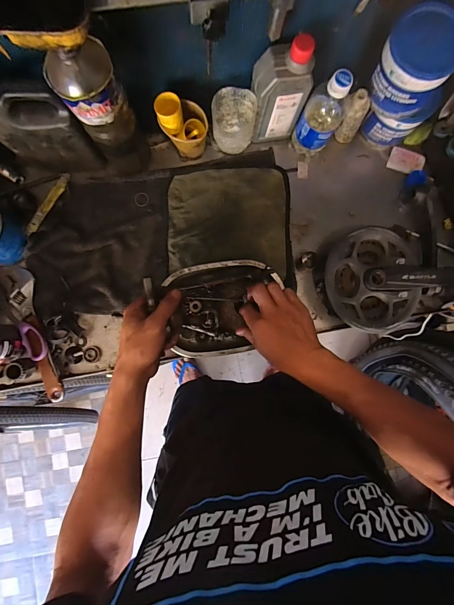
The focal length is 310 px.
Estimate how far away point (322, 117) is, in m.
0.485
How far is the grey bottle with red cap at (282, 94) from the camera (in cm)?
49.8
